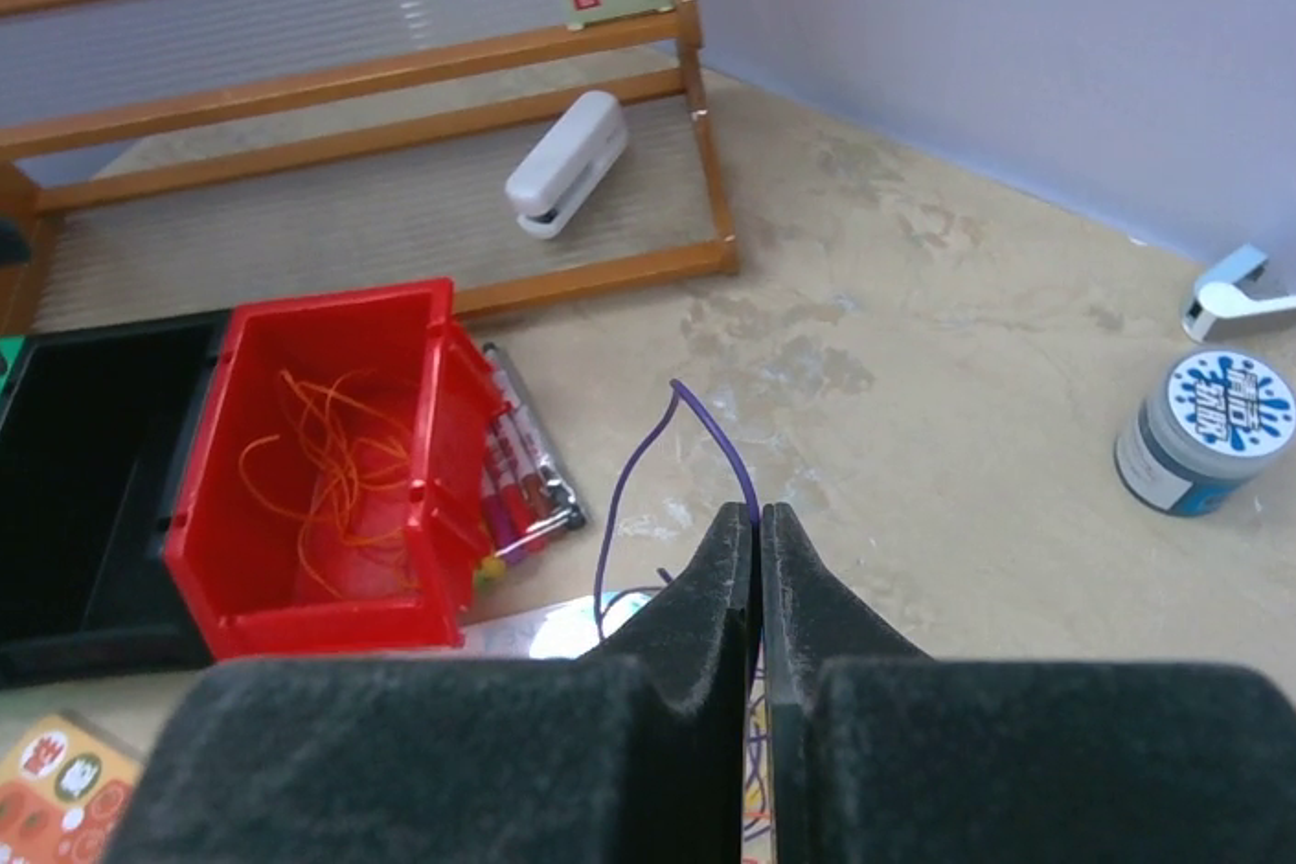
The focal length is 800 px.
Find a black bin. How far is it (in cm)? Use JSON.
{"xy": [81, 458], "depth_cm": 43.8}
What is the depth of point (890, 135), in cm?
57.0
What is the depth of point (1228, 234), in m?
0.485
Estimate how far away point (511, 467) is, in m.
0.453
